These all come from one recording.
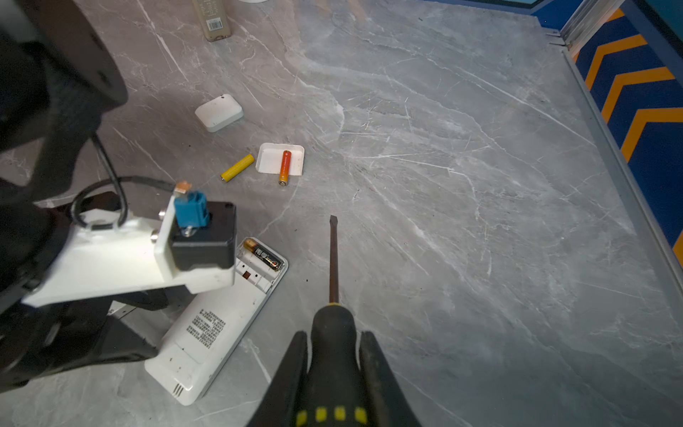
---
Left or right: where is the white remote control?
left
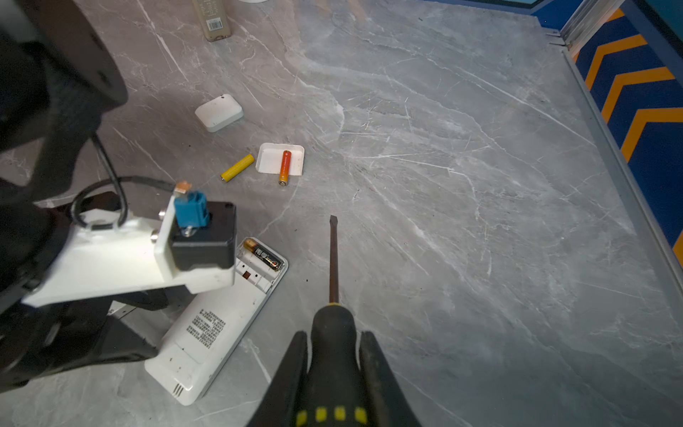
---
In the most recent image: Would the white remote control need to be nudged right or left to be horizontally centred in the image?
right
